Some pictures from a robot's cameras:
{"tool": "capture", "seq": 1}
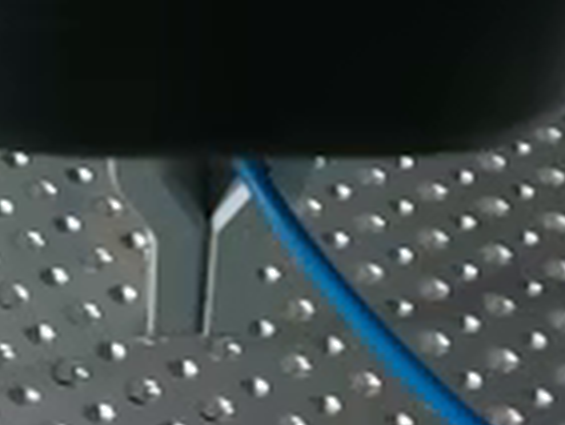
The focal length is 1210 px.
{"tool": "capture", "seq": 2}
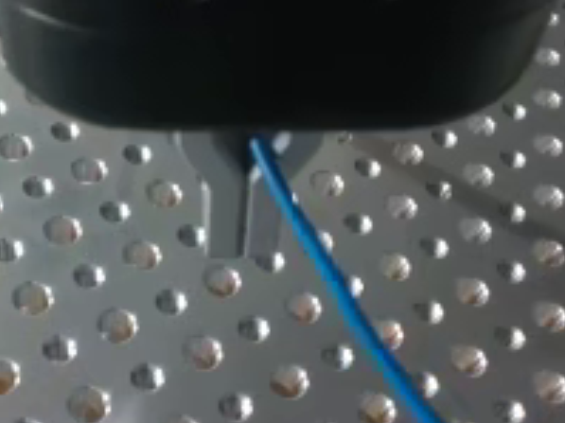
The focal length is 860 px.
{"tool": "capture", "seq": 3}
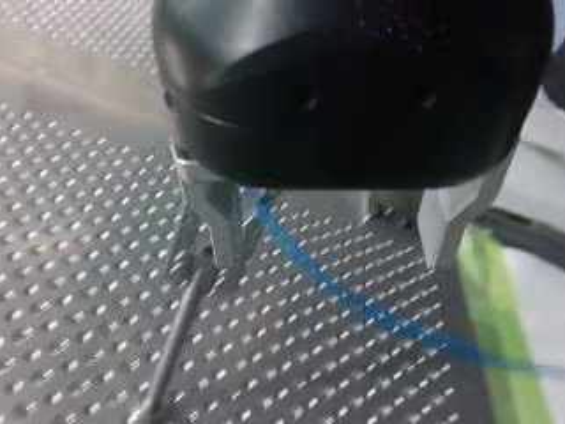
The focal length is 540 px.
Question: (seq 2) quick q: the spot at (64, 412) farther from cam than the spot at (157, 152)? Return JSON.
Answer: {"answer": false}

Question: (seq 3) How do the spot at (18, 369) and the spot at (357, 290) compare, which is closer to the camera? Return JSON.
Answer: {"answer": "spot at (18, 369)"}

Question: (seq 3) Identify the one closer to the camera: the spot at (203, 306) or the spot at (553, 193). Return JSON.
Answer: {"answer": "spot at (203, 306)"}

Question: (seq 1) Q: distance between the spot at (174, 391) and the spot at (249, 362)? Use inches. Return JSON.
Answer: {"answer_in": 1.0}

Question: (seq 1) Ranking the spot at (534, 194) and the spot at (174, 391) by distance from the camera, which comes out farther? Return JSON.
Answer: {"answer": "spot at (534, 194)"}

